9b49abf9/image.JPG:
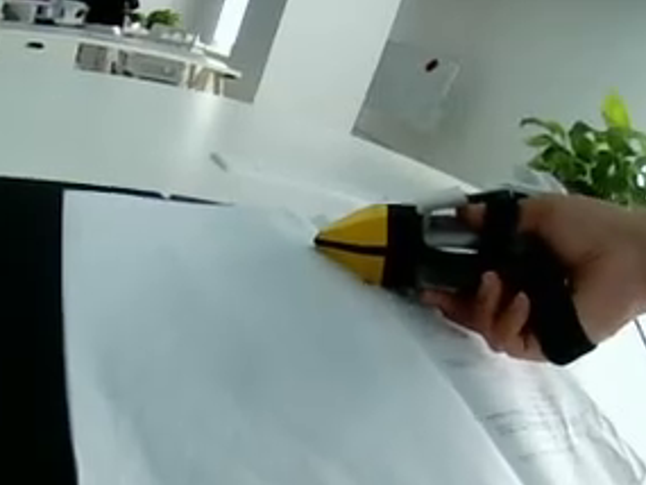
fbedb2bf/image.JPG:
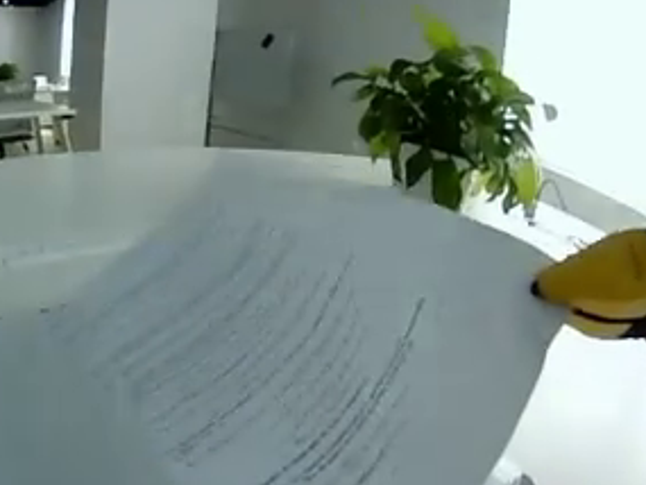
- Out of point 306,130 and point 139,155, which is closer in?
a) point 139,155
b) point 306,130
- a)
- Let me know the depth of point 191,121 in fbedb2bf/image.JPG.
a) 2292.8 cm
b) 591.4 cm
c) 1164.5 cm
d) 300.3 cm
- d)
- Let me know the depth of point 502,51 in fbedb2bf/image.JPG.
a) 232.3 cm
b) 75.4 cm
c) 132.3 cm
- a)
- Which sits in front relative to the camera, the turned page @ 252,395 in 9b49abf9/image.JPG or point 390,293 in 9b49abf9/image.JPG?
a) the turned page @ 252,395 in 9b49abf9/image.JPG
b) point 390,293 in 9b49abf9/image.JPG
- a)
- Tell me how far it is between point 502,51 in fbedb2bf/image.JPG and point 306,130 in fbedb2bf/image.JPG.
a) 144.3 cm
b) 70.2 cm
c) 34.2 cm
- a)
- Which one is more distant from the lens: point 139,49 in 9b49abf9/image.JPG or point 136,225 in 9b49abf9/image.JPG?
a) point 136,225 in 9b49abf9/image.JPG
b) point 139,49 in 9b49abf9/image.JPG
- b)
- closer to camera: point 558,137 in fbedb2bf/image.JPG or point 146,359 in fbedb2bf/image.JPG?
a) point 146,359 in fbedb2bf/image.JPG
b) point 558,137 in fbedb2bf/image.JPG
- a)
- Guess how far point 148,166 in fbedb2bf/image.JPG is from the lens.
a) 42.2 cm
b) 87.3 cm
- b)
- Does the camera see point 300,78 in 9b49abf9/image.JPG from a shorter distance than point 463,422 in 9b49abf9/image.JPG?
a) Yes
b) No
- b)
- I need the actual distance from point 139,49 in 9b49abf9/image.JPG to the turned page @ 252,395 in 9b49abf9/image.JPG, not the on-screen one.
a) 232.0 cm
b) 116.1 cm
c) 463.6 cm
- a)
